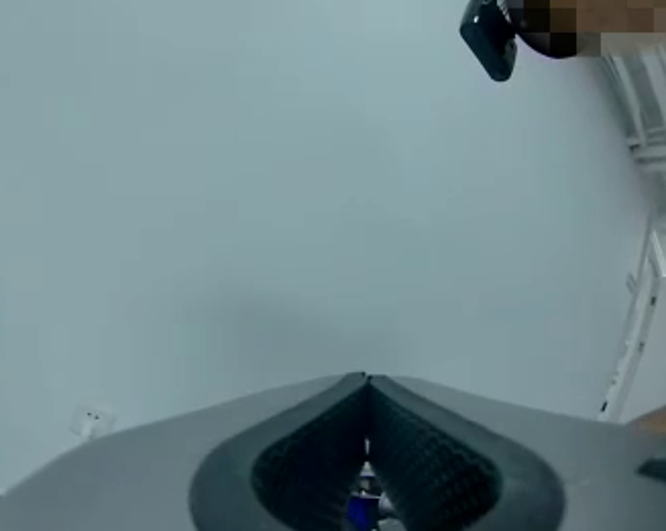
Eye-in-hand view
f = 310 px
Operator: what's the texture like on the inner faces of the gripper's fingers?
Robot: bumpy, with a dimpled grid
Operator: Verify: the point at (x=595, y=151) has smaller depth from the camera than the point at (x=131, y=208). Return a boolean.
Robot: False
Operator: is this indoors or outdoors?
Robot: indoors
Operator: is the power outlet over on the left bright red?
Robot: no, it's white
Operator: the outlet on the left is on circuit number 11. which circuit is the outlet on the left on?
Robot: it's on circuit number 11.
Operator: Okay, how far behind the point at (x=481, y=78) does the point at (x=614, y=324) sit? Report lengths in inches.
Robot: 26.3 inches
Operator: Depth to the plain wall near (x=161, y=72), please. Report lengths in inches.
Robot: 20.0 inches
